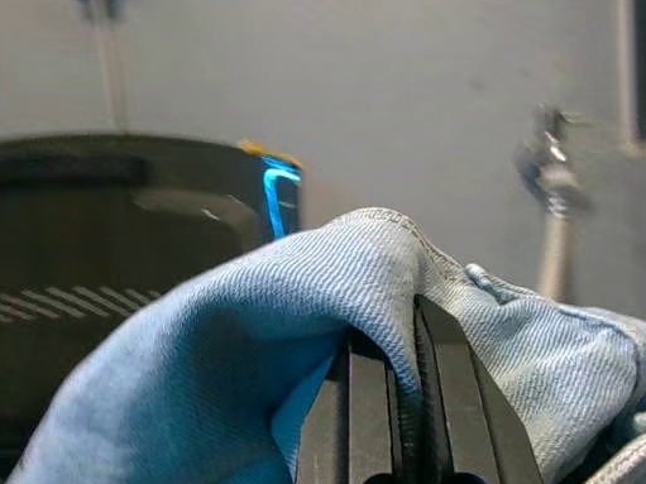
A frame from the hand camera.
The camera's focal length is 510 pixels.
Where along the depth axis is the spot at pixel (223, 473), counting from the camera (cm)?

Around 10.4 cm.

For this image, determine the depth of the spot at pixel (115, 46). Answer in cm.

Around 62.7 cm.

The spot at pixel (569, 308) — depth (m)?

Around 0.116 m.

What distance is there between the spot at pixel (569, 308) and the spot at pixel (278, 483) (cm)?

Around 7.5 cm.

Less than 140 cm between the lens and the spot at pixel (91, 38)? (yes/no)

Yes.

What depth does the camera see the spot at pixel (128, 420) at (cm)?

Around 9.9 cm.

